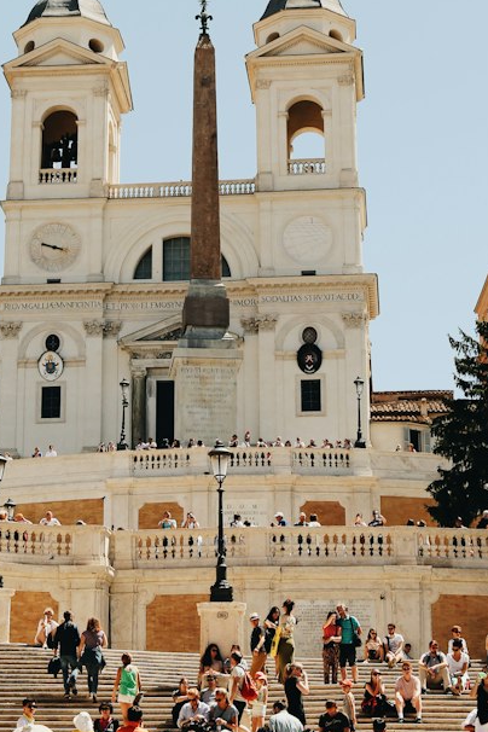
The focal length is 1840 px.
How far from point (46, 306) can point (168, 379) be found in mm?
5978

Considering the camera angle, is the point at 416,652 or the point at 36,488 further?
the point at 36,488

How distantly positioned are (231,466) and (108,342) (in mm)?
20634

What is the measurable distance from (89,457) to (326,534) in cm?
1692

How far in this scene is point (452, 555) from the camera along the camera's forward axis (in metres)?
42.5

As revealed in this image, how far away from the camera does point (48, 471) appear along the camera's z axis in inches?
2298

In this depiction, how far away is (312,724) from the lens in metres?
28.8

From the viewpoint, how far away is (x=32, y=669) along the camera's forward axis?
33004 mm

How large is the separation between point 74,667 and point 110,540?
11.8 m

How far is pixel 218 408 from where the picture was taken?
68135mm

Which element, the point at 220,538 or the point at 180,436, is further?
the point at 180,436

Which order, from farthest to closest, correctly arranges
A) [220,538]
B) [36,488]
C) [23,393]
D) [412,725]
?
1. [23,393]
2. [36,488]
3. [220,538]
4. [412,725]

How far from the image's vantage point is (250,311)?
7546 centimetres

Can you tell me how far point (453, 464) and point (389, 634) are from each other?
79.1ft

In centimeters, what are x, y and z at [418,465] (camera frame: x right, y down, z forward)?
(591, 336, 6270)

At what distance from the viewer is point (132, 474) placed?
5575 centimetres

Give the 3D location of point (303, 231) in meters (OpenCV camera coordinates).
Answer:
(2.51, -5.64, 76.82)

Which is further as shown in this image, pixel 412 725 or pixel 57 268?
pixel 57 268

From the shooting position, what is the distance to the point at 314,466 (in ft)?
188

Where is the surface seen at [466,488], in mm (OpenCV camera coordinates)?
(7145, 3918, 59408)

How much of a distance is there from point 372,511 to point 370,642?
21.9 metres

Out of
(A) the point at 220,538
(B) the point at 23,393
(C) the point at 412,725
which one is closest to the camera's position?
(C) the point at 412,725

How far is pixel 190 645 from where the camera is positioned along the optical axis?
137ft
